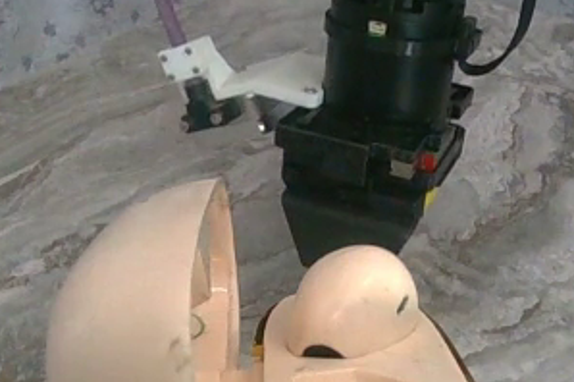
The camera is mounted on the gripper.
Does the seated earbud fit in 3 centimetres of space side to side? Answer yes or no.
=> yes
